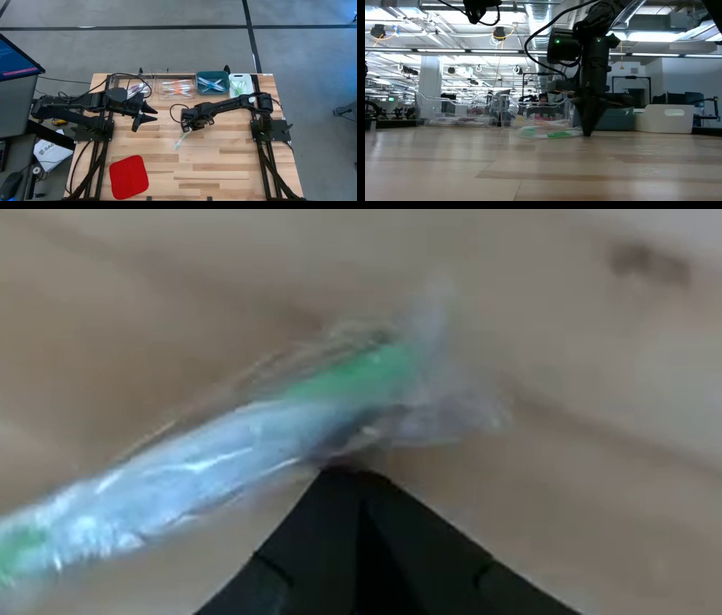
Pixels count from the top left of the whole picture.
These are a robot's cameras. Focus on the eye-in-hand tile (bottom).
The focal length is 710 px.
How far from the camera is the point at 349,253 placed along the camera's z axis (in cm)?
9.7

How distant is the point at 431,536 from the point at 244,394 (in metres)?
0.04

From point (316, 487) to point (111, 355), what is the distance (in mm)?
37

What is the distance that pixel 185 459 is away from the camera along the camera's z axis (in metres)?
0.11

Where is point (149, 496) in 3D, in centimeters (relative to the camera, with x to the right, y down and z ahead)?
(-3.4, 1.4, 11.2)

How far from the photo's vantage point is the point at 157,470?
11.0cm

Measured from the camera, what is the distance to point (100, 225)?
0.10 metres

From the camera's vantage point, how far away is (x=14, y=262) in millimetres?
99

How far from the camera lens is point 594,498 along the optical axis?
110 millimetres

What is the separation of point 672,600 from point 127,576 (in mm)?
88

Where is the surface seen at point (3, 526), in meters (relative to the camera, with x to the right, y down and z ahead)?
(-0.061, 0.020, 0.116)

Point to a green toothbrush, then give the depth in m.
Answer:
(135,487), 0.112 m

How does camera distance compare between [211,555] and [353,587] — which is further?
[211,555]

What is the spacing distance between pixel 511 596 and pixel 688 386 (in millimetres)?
50

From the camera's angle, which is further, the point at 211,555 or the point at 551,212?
the point at 211,555

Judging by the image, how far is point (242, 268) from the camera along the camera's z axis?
0.323ft

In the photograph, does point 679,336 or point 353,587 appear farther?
point 679,336

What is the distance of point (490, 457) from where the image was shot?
0.352 feet
